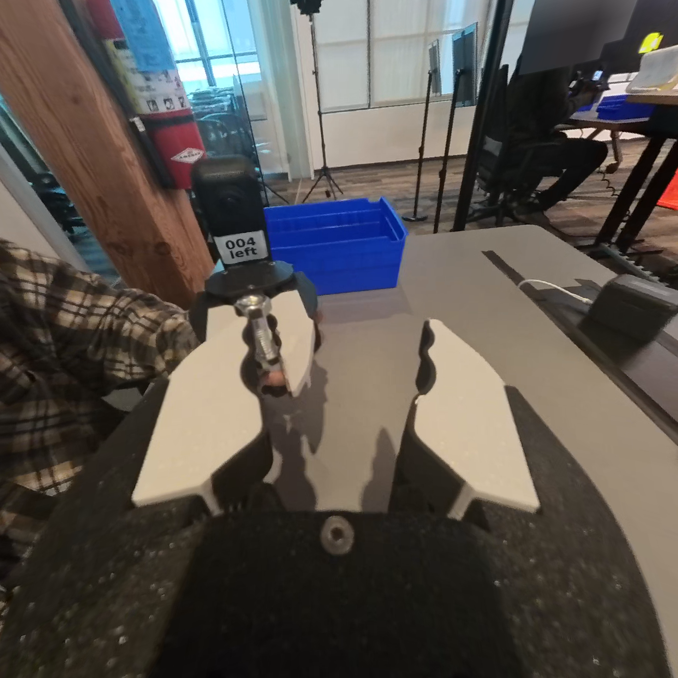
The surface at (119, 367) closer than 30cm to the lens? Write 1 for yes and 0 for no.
0
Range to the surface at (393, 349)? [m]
0.404
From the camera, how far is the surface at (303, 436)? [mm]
313
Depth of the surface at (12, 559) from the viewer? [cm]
24.7
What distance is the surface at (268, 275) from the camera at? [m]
0.233
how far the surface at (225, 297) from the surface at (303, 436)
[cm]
17.6
